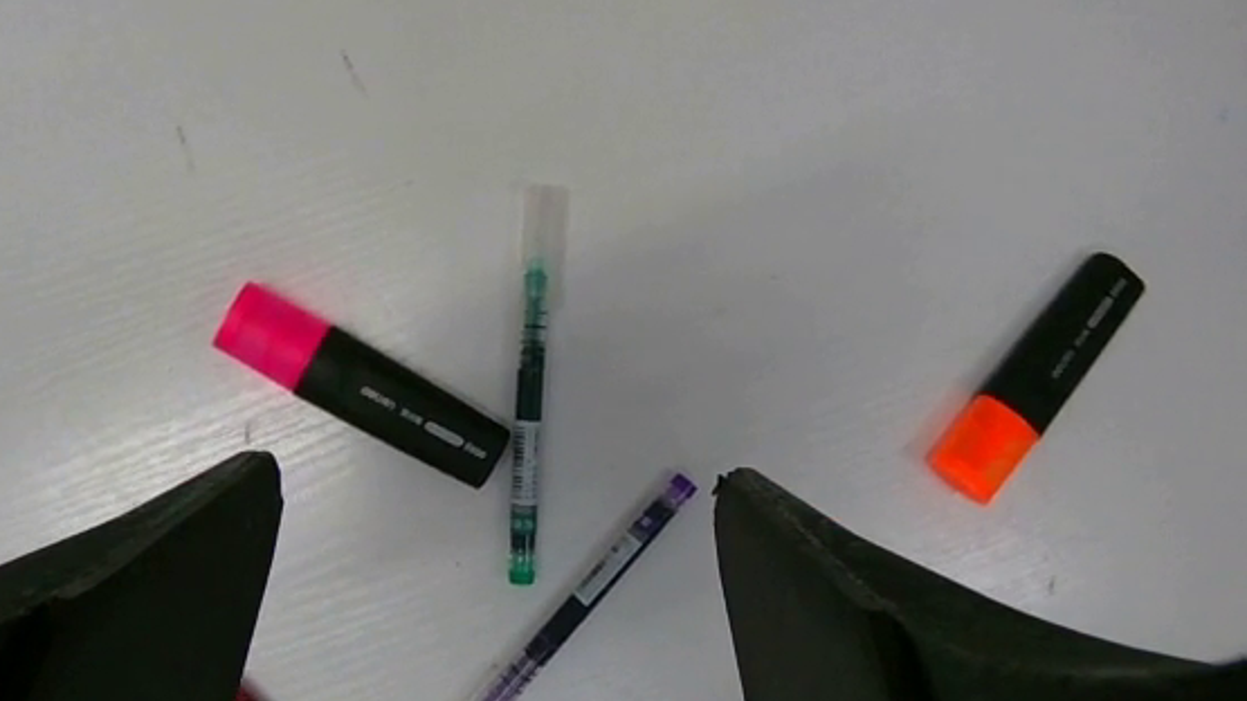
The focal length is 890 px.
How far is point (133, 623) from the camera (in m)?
0.097
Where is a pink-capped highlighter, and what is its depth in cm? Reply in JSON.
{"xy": [360, 383], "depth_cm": 30.0}
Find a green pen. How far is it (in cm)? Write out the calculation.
Position in the image: (529, 383)
Endpoints: (522, 585), (545, 186)
Apparent size = √((545 − 522)² + (585 − 186)²) = 400 px
Real size ≈ 14.3 cm
Distance = focal length × real size ÷ apparent size = 890 × 14.3 ÷ 400 = 31.8 cm
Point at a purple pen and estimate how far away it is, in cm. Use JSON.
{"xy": [562, 625], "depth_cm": 31.5}
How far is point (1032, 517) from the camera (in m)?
0.337
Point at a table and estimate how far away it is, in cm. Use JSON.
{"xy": [79, 37], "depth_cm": 30.3}
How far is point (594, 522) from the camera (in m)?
0.322
